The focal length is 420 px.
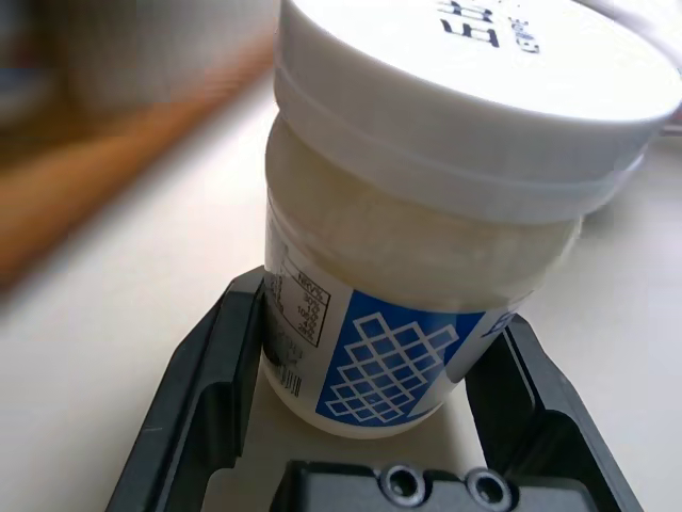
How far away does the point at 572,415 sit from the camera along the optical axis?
67 mm

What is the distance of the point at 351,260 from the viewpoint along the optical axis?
0.199ft

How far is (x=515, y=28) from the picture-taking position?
0.062 meters

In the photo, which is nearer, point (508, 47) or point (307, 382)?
point (508, 47)

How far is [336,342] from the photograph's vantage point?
72 millimetres

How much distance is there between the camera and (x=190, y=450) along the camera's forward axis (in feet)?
0.205

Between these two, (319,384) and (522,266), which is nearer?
(522,266)

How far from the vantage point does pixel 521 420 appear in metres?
0.073

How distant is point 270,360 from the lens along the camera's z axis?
93mm

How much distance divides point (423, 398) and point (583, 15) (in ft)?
0.245

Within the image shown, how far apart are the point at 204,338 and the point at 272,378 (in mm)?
26

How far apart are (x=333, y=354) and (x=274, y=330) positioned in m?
0.015

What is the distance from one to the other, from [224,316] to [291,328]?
1.3 centimetres

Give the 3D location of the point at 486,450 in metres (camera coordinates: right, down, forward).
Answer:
(0.030, 0.040, 0.086)

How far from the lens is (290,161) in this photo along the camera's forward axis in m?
0.061

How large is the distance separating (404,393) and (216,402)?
0.112 ft

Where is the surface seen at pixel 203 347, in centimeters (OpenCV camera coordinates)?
(-2.4, 1.6, 7.3)

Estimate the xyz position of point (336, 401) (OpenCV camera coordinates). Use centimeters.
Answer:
(-0.1, 2.9, 8.4)

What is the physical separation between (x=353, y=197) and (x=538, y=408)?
47 millimetres

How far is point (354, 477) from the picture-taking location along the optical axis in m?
0.059

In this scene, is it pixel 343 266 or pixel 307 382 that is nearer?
pixel 343 266
